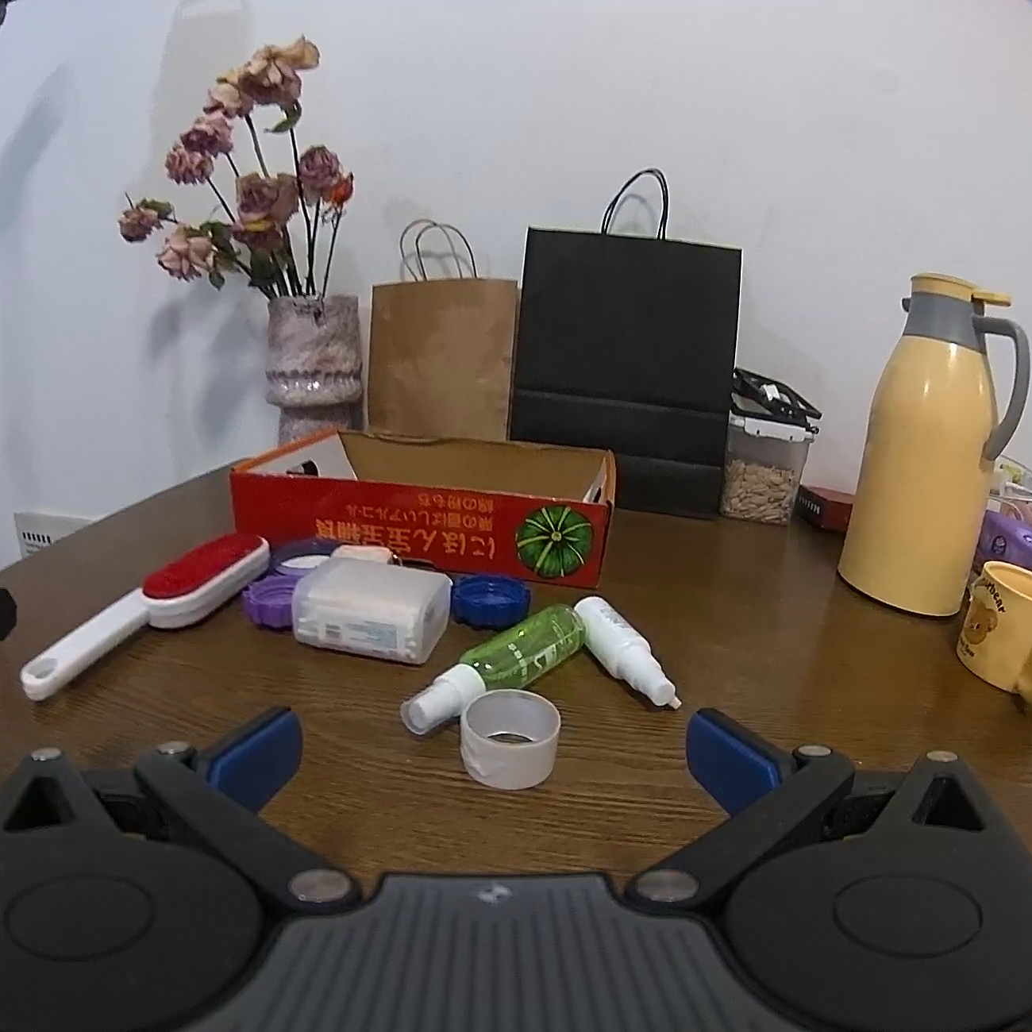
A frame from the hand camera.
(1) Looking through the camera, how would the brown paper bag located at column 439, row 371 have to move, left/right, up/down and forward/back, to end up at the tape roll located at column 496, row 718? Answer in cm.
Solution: right by 7.4 cm, then down by 32.8 cm, then back by 44.2 cm
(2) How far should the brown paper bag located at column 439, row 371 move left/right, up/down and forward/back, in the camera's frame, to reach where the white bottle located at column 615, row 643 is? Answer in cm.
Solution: right by 14.3 cm, then down by 29.9 cm, then back by 38.4 cm
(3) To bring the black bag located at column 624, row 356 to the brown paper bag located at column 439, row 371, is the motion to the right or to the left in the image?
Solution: left
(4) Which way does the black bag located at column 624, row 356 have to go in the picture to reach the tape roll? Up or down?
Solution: down
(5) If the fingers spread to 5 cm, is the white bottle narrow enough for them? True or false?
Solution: true
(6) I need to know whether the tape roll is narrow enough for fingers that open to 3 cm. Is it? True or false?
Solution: false
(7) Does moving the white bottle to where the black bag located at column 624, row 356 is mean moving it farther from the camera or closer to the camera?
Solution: farther
